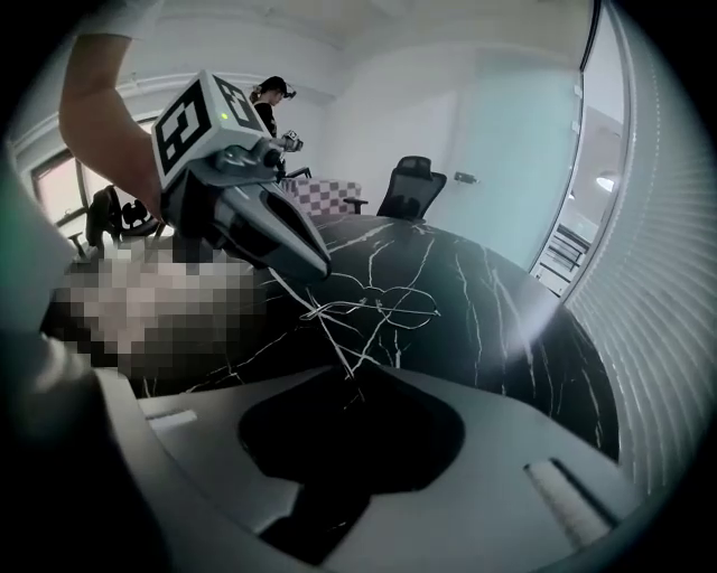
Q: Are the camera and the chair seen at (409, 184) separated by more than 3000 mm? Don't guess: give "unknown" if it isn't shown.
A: no
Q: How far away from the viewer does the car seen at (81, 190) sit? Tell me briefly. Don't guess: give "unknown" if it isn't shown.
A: unknown
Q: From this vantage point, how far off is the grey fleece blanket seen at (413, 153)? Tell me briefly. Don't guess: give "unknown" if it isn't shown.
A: unknown
